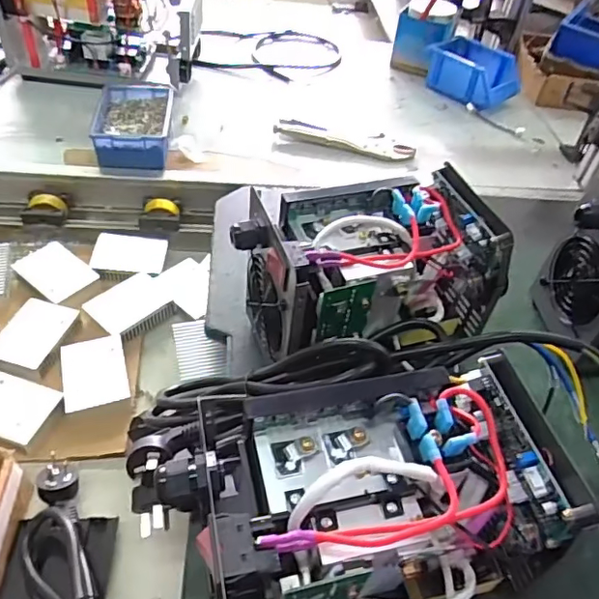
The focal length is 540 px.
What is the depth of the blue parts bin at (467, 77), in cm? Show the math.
Endpoints: (428, 57), (518, 91)
Physical size: about 17.5 cm
Apparent size = sqrt((518 - 428)^2 + (91 - 57)^2) = 96 px
Depth = focal length * physical size / apparent size = 540 * 17.5 / 96 = 98.4 cm
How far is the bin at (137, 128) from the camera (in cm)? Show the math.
Endpoints: (132, 85), (132, 170)
Physical size: about 12.2 cm
Apparent size = 170 - 85 = 85 px
Depth = focal length * physical size / apparent size = 540 * 12.2 / 85 = 77.5 cm
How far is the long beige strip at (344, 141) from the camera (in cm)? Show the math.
Endpoints: (276, 122), (415, 155)
Physical size: about 21.9 cm
Apparent size = sqrt((415 - 276)^2 + (155 - 122)^2) = 143 px
Depth = focal length * physical size / apparent size = 540 * 21.9 / 143 = 82.7 cm
